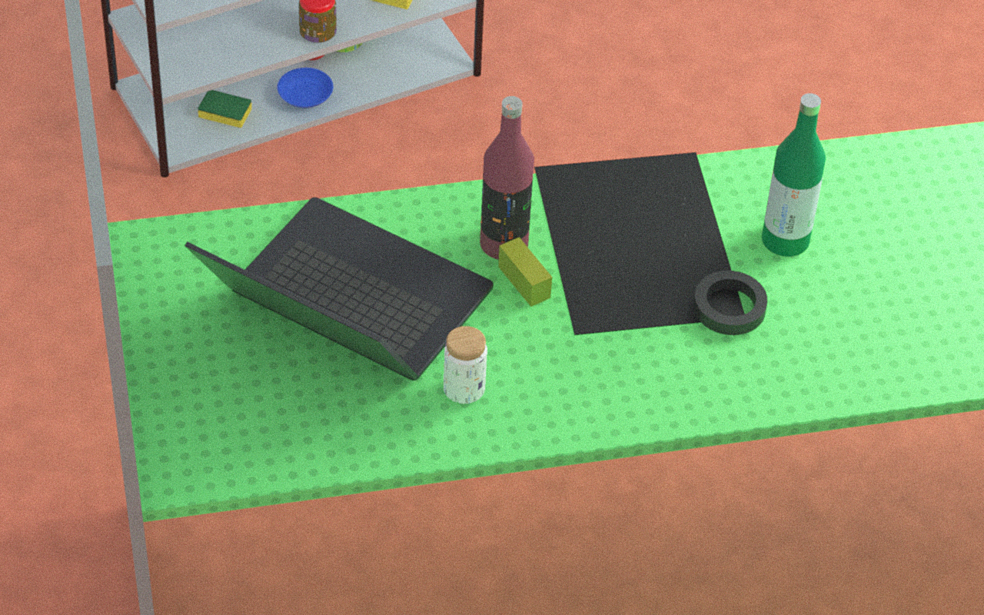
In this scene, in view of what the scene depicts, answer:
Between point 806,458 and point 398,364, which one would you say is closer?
point 398,364

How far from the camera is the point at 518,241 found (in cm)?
380.8

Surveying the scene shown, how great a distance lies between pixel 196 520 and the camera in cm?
442.6

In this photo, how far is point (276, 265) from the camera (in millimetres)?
3806

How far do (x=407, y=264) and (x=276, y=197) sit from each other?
1184 mm

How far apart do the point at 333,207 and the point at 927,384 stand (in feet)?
3.13

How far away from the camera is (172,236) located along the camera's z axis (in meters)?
3.86

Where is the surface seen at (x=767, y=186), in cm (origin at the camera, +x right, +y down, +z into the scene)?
(44.0, -19.3, 397.2)

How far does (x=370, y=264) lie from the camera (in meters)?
3.81

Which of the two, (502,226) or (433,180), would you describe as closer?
(502,226)

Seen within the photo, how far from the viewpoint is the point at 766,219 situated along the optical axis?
385.1cm

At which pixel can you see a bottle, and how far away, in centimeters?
(506, 183), 371.8 centimeters

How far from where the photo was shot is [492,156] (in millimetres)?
3707

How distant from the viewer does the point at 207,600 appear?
4.31 m

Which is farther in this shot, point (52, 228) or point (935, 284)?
point (52, 228)

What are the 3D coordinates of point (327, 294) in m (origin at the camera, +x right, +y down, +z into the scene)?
(-0.250, -0.019, 3.770)

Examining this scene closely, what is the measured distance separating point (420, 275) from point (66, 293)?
1.20 m

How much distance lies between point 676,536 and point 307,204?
1.00m
